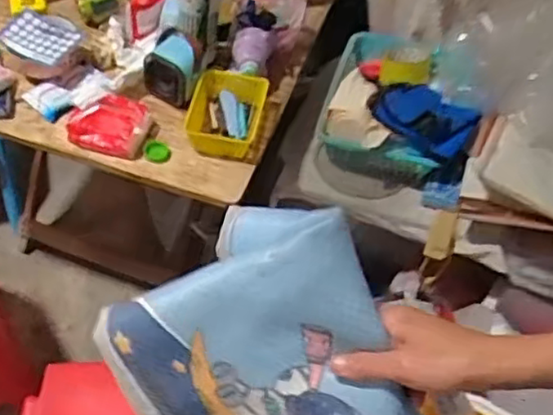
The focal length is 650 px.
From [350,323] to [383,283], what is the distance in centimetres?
86.7

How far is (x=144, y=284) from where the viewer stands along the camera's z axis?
1452 mm

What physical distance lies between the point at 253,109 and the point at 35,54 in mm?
385

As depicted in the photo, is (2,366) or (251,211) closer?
(251,211)

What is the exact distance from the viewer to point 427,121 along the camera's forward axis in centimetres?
117.3

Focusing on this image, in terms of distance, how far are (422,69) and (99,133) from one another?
0.612 m

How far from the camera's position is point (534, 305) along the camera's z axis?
4.126ft

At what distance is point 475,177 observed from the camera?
107.7 centimetres

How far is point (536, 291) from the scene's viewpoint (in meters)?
1.220

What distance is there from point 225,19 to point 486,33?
1.631 ft

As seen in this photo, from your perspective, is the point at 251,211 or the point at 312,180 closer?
the point at 251,211

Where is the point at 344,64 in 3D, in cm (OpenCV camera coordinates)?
(12.2, -27.7, 138.2)

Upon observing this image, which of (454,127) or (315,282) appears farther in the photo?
(454,127)

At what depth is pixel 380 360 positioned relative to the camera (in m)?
0.489

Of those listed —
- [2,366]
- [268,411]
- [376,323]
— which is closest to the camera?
[376,323]

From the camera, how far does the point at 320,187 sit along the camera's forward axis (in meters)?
1.222

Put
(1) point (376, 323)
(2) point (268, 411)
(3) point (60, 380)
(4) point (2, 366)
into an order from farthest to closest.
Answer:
(4) point (2, 366) → (3) point (60, 380) → (2) point (268, 411) → (1) point (376, 323)

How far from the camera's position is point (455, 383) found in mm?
469

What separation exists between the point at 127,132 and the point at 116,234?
0.444 meters

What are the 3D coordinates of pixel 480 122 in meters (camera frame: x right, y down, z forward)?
(0.333, -0.135, 1.221)

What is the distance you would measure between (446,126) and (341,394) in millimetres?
749

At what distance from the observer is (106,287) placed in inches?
57.62

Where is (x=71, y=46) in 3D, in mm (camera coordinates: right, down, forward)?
(-359, -280, 1123)
